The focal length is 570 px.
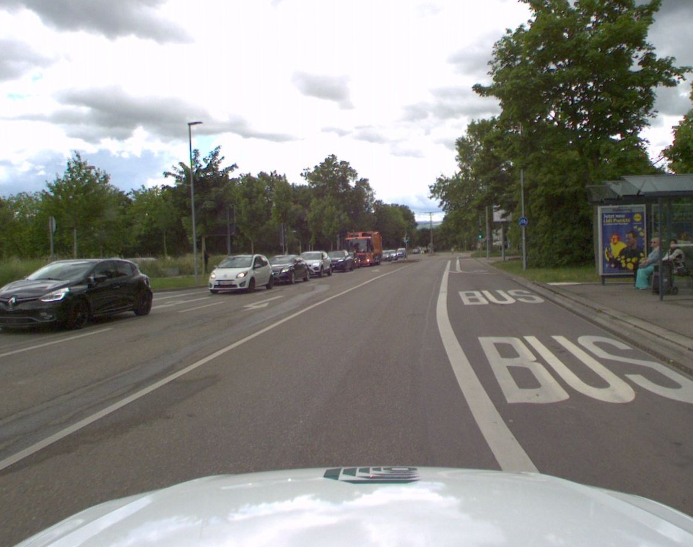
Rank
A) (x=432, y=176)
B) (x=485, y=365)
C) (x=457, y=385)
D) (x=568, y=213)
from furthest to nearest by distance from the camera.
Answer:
1. (x=432, y=176)
2. (x=568, y=213)
3. (x=485, y=365)
4. (x=457, y=385)

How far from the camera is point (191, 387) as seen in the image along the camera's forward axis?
6323 mm

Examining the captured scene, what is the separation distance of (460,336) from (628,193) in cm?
680

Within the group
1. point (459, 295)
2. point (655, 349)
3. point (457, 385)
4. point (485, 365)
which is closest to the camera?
point (457, 385)

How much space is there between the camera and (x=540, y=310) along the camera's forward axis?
40.8 ft

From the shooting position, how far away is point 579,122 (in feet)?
65.1

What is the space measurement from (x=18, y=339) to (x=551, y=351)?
887 cm

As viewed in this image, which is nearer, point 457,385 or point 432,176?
point 457,385

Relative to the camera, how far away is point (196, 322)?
11902mm

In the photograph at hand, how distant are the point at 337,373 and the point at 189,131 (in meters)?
24.5

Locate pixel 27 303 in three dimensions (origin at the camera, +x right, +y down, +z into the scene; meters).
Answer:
(-5.97, 0.53, 10.99)

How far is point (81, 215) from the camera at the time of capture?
31.6m

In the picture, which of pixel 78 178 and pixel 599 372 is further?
pixel 78 178

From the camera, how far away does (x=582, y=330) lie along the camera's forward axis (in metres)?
9.60

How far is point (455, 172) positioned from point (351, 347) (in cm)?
6830

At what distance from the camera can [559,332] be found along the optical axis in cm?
948

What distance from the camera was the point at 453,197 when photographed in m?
71.0

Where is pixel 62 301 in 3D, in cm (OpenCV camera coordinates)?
(-541, 52, 1120)

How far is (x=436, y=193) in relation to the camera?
244 feet

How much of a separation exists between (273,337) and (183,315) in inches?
182

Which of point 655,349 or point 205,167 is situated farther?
point 205,167

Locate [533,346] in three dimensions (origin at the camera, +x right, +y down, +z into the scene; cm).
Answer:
(274, 104, 829)

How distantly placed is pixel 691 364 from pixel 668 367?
42 cm
